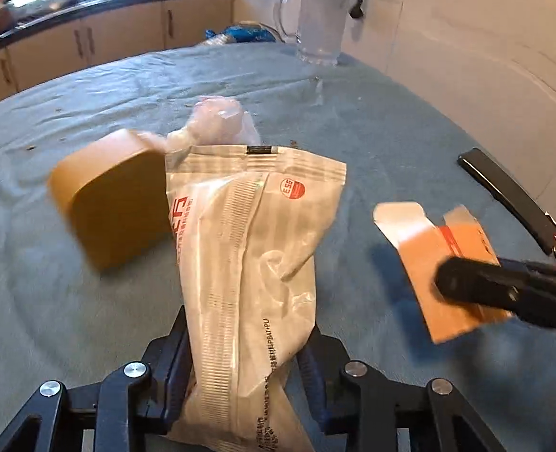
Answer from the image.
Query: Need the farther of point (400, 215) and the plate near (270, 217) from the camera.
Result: can't see any plate
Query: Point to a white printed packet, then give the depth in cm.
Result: (248, 254), 9 cm
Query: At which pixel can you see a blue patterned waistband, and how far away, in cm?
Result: not in this picture
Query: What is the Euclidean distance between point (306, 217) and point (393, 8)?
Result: 69 cm
